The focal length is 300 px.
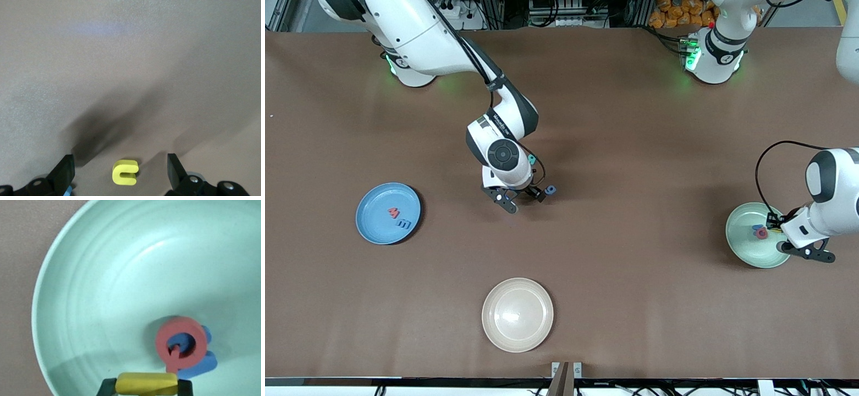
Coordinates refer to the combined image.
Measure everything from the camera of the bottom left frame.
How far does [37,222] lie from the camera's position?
0.642 feet

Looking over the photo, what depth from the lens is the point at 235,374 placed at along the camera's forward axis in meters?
0.205

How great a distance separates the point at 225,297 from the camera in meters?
0.190

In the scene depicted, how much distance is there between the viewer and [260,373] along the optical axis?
0.201 metres

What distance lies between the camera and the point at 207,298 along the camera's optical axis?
0.192 metres

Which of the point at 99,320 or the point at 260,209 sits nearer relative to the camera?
the point at 260,209

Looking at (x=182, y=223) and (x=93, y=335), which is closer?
(x=182, y=223)

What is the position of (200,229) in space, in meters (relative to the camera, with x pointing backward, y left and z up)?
(-0.179, -0.043, 0.042)

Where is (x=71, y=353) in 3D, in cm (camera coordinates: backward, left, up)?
(-20.6, 3.8, -3.7)

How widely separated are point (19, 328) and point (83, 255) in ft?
0.246

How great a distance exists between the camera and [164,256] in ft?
0.616

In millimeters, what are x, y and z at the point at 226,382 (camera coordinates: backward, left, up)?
(-208, -68, -60)

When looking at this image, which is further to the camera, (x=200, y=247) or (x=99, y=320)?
(x=99, y=320)

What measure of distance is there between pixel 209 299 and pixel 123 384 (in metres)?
0.081

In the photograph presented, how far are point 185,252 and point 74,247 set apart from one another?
0.067m

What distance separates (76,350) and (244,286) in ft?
0.388

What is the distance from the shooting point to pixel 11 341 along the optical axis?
225 mm

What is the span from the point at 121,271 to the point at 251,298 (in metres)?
0.086

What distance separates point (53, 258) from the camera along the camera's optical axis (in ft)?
0.570

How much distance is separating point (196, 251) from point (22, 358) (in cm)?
14.6

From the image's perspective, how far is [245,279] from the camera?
18.5 centimetres
